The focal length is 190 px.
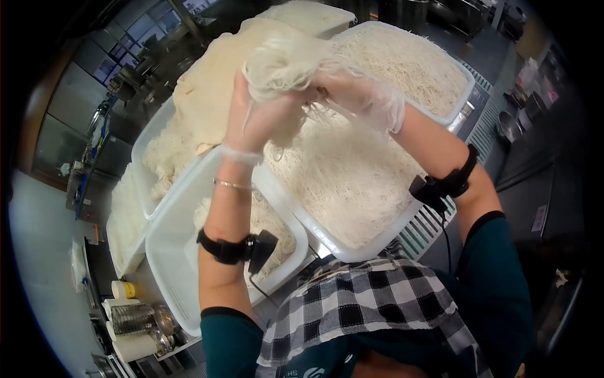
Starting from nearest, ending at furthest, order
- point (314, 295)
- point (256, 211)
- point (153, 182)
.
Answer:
1. point (314, 295)
2. point (256, 211)
3. point (153, 182)

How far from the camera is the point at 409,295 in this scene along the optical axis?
176mm

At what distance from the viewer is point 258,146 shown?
0.205 metres

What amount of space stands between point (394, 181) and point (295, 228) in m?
0.251

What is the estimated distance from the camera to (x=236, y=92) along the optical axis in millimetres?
192

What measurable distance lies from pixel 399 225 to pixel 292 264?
259 mm

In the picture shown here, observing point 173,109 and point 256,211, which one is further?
point 173,109

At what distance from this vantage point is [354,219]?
0.435 metres

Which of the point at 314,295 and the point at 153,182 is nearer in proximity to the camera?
the point at 314,295

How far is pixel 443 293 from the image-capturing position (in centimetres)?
15.5

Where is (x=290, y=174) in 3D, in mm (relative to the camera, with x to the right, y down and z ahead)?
(-32, -48, 492)

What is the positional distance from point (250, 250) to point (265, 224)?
310mm

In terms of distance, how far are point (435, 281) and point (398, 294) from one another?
2.11 inches

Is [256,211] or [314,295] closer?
[314,295]

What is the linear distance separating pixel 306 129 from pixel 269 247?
32.2 centimetres

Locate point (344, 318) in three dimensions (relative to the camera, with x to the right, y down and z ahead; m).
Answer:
(0.043, 0.130, 0.168)

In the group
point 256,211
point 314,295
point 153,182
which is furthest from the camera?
point 153,182

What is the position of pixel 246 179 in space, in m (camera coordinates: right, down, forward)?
(-0.068, -0.016, 0.229)

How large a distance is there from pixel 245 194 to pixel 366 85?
0.195m

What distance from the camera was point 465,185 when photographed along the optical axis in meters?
0.188

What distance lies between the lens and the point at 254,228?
57.1cm

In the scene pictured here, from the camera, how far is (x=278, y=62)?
166 millimetres

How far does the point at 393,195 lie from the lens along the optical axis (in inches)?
15.91
